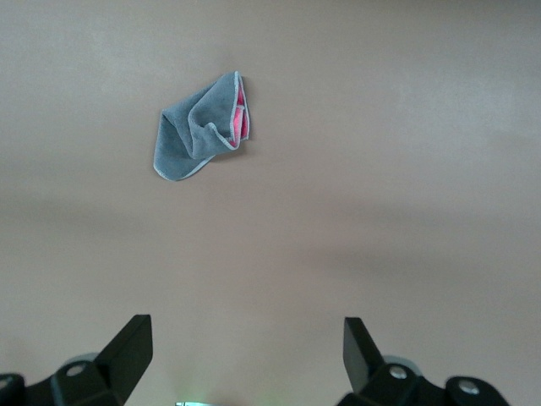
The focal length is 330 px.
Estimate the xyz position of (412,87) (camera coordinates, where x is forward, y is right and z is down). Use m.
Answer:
(0.524, 0.226, -0.188)

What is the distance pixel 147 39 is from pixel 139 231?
0.32m

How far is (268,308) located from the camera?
2.034ft

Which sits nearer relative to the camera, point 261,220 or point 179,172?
point 179,172

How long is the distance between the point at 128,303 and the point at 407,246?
0.53 metres

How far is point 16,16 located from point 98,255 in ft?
1.30

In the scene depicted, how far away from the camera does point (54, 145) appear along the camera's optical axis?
0.54 metres

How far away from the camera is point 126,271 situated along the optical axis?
0.60m

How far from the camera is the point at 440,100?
1.737 ft

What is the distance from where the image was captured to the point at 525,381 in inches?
26.26

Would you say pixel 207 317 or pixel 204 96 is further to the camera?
pixel 207 317

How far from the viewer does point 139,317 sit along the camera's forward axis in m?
0.15

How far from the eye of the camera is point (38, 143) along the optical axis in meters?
0.54

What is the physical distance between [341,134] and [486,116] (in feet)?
0.80

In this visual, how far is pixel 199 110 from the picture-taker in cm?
47.5

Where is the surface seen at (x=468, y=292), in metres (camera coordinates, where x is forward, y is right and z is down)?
(0.615, 0.372, 0.167)

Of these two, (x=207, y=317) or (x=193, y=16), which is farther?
(x=207, y=317)

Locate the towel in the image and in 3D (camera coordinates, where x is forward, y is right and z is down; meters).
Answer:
(202, 128), at (0.456, -0.098, -0.106)
